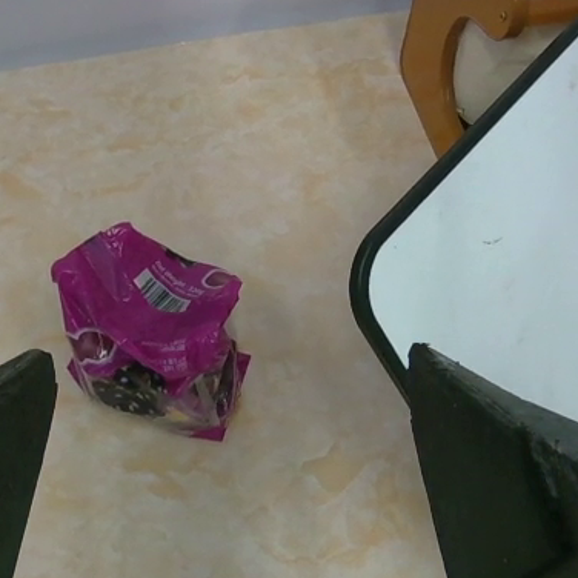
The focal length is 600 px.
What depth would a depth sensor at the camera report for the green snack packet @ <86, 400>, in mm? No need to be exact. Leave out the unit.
green snack packet not visible
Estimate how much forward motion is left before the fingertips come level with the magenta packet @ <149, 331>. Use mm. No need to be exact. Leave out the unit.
133
